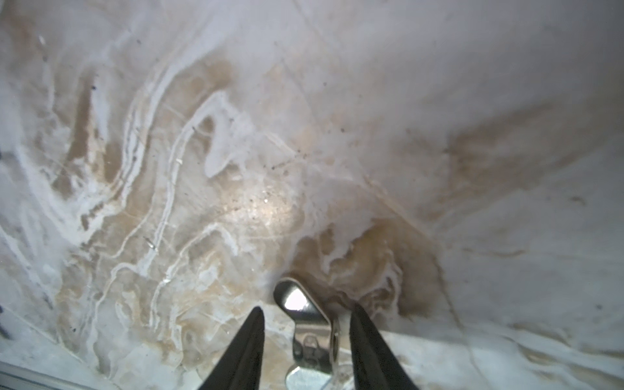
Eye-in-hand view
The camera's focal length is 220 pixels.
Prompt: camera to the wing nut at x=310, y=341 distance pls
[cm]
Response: About 9 centimetres.

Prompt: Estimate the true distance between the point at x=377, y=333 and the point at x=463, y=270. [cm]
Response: About 4 centimetres.

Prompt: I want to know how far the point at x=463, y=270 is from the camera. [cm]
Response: About 8 centimetres.

